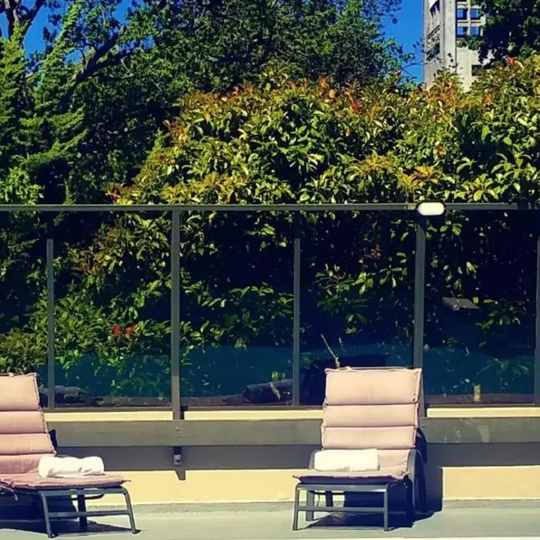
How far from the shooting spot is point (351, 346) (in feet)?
34.8

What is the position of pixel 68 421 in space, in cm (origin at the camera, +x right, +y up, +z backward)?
(-138, -104, -1000)

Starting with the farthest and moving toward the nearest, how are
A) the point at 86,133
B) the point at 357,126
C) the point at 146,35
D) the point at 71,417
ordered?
the point at 146,35
the point at 86,133
the point at 357,126
the point at 71,417

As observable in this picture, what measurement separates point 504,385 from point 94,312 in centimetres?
295

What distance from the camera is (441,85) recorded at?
1632cm

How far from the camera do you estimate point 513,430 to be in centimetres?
1021

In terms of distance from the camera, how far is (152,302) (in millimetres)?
10552

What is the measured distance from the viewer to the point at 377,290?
10.8 meters

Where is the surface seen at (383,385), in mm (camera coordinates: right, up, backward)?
(737, -754, -9723)

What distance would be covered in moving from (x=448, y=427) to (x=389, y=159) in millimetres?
3891

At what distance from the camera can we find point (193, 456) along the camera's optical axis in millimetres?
10191

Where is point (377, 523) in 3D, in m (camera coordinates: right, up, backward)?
(0.68, -1.60, -9.45)

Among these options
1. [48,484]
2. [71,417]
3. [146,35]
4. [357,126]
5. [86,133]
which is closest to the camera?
[48,484]

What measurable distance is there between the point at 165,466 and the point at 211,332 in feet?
3.52

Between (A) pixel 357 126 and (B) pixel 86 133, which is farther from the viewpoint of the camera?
(B) pixel 86 133

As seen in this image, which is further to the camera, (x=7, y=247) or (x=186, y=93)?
(x=186, y=93)

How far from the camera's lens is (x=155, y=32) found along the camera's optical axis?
2369cm

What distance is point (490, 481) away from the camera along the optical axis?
1035 centimetres

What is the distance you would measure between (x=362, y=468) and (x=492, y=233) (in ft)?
9.14

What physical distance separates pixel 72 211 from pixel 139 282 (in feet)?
2.30

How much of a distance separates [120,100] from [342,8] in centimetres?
829

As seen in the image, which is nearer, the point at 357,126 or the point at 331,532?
the point at 331,532

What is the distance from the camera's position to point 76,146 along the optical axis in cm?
1931
